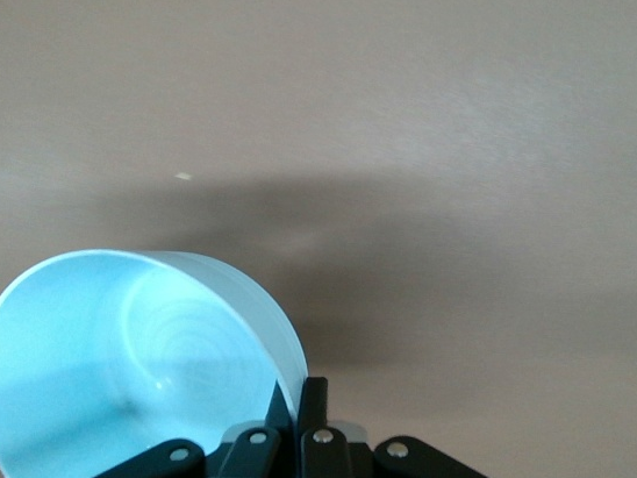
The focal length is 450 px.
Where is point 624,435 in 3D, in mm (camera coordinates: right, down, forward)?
(178, 114, 254)

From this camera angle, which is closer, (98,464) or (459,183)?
(98,464)

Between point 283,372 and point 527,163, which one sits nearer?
point 283,372

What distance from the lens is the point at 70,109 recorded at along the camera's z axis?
0.884 feet

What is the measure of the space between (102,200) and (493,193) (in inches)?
9.01

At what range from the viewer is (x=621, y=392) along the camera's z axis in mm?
251

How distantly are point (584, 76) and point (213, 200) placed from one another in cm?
21.4

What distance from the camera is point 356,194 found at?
0.26 m

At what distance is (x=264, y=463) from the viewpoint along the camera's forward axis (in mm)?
107

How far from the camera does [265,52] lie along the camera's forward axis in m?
0.25

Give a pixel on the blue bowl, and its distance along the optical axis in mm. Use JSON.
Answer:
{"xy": [119, 366], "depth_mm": 198}

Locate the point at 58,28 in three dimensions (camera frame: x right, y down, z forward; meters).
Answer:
(-0.151, -0.122, 0.264)

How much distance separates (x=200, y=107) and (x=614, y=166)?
0.23 m

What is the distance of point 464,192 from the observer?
0.25m

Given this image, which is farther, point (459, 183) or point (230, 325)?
point (459, 183)

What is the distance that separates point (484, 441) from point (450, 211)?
140 millimetres

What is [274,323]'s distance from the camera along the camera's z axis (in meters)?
0.16

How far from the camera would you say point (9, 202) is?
28.2cm
